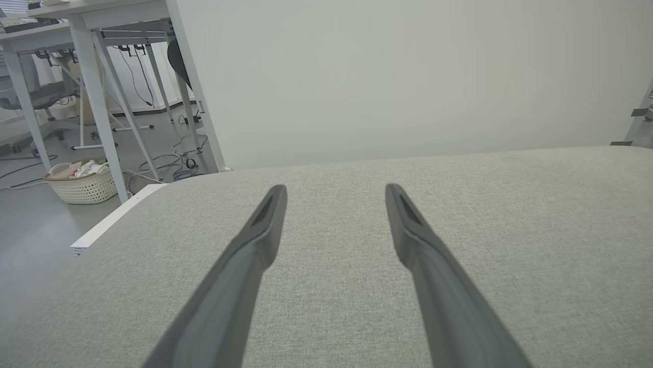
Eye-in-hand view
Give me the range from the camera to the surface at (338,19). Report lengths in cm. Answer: 58.3 centimetres
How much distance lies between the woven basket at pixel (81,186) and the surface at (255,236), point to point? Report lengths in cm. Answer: 159.4 centimetres
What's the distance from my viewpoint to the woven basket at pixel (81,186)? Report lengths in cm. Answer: 115.6 centimetres
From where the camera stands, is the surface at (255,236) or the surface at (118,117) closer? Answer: the surface at (255,236)
